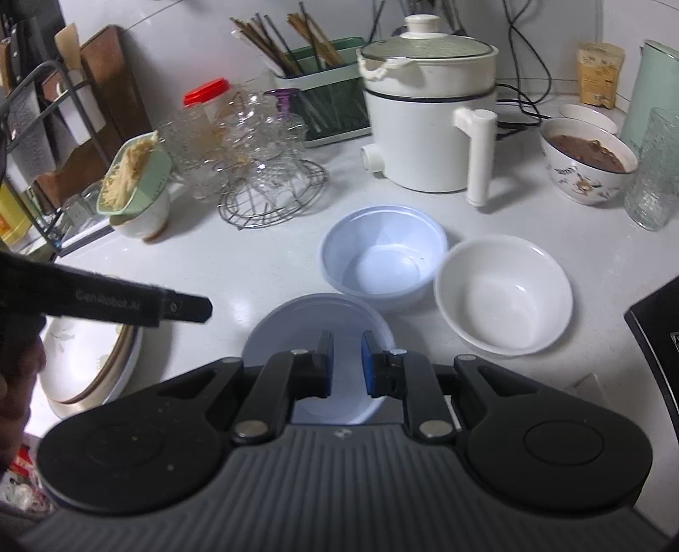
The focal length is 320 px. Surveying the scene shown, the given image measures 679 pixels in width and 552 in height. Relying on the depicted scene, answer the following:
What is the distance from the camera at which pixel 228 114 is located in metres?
0.400

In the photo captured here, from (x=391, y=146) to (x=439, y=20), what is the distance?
174 millimetres

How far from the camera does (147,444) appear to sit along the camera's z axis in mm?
44

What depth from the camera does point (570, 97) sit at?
569 millimetres

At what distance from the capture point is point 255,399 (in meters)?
0.067

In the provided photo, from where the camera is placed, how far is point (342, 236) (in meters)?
0.317

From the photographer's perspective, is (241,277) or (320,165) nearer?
(241,277)

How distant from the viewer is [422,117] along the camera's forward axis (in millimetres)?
306

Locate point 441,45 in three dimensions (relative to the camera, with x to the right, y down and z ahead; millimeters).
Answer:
(105, -235, 270)

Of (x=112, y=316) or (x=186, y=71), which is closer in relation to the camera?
(x=112, y=316)

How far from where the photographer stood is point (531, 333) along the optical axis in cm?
23.8

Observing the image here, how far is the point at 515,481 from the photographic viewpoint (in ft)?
0.123

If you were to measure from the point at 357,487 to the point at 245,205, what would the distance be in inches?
17.79

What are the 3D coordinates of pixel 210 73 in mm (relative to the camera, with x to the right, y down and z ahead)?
(-256, -362, 484)

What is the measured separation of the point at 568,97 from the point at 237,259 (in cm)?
84.8

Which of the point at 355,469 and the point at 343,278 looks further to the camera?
the point at 343,278

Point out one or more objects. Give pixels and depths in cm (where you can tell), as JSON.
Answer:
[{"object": "black appliance", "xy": [653, 331]}, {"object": "tall glass", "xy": [653, 169]}, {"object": "white electric pot", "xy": [425, 118], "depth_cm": 30.6}, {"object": "white bowl", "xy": [505, 297], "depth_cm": 26.8}, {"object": "floral plate", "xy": [85, 361], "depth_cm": 29.4}]

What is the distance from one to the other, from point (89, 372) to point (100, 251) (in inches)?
11.45
